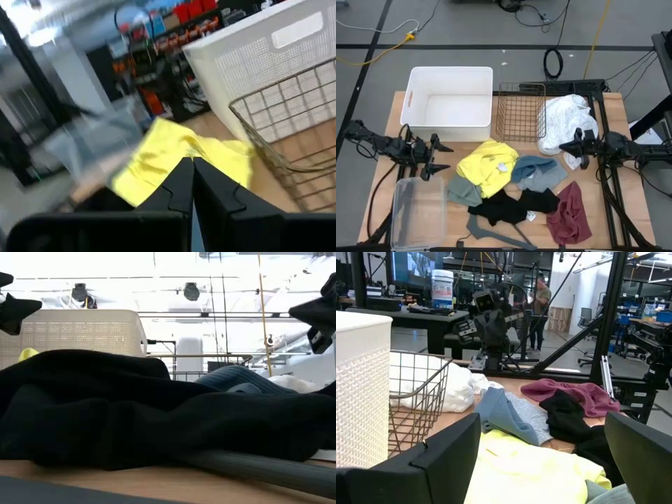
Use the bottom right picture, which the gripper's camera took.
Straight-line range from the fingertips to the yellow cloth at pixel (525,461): 0.211 m.
